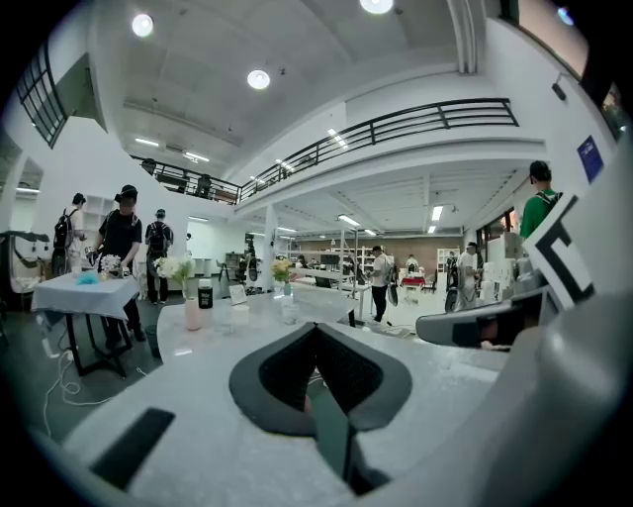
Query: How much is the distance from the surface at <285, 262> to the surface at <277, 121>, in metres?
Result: Approximately 5.219 m.
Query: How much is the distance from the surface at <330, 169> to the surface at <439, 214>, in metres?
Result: Approximately 3.149 m.
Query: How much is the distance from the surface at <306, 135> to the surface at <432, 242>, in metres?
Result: Approximately 6.161 m.
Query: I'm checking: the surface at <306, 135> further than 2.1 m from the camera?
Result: yes
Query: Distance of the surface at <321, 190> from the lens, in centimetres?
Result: Roughly 293.0 cm.
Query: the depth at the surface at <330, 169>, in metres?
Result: It's about 2.555 m away.
